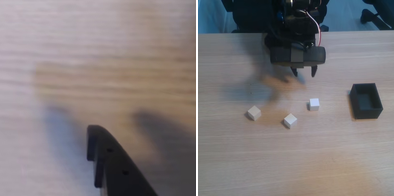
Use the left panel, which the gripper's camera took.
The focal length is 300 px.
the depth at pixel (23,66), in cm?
~16.2 centimeters
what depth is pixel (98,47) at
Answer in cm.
~16.3 centimeters
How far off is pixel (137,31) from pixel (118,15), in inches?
~0.5 inches
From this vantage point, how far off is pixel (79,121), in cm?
~16.6 centimeters
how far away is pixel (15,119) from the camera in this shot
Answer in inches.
~6.4 inches
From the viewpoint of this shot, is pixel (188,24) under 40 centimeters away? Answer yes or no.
yes
